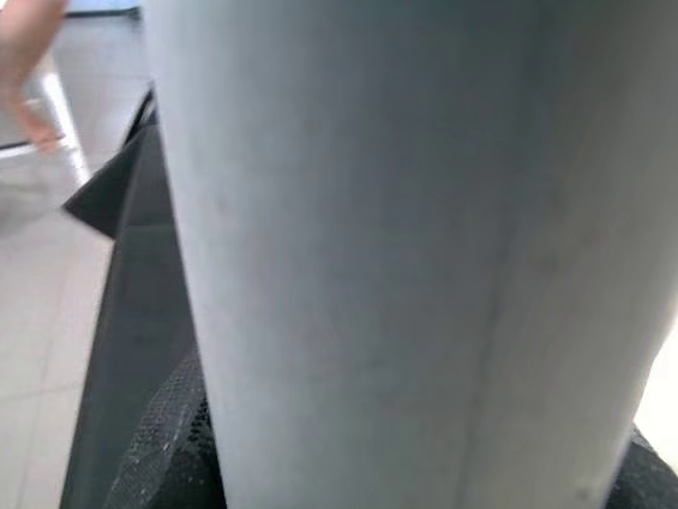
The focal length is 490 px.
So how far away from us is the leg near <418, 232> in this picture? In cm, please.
Approximately 4.6 centimetres.
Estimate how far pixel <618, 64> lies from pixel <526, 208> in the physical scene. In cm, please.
Estimated: 1.4 centimetres.
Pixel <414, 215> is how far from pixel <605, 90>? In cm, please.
roughly 1.9 centimetres
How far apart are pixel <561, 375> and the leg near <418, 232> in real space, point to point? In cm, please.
Roughly 2.4 centimetres in a straight line.
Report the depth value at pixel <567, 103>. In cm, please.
I'd say 4.1 centimetres.
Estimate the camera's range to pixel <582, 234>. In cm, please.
Maybe 4.7 centimetres.
